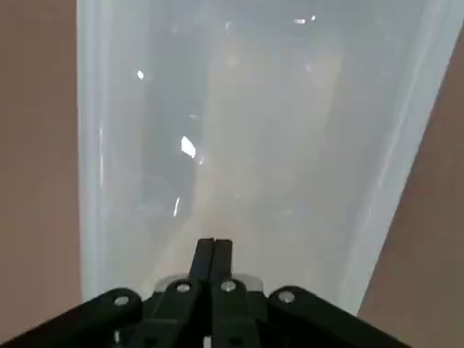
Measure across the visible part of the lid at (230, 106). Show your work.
Actual size ≈ 26.8 cm
Edges: (79, 98), (427, 117)
Apparent size = √((427 - 79)² + (117 - 98)²) = 349 px
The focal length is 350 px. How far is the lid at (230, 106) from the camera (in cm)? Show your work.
Distance = focal length × actual size / apparent size = 350 × 26.8 / 349 = 26.9 cm
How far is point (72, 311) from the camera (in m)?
0.099
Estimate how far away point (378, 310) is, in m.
0.342
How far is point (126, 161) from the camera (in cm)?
28.7
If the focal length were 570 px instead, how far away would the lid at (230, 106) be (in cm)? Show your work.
Distance = focal length × actual size / apparent size = 570 × 26.8 / 349 = 43.8 cm
